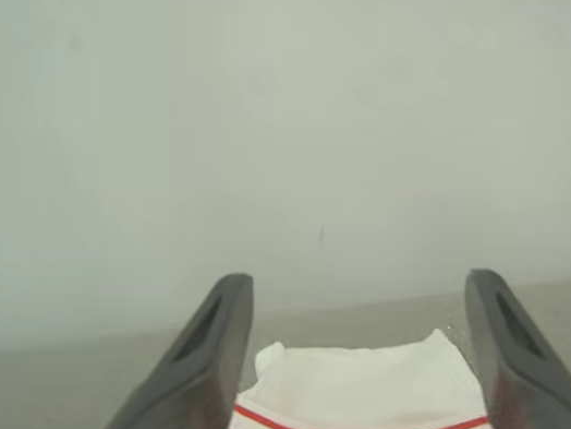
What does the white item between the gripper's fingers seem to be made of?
Fabric
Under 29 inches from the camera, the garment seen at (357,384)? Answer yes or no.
Yes
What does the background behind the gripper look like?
It is a plain, pale surface with a darker grey band along its lower part.
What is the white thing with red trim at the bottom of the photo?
It looks like a piece of cloth, possibly a garment.
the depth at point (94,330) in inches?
Roughly 27.7 inches from the viewpoint.
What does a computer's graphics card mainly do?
It produces the images that are shown on the screen.
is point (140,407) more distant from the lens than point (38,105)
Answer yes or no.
No
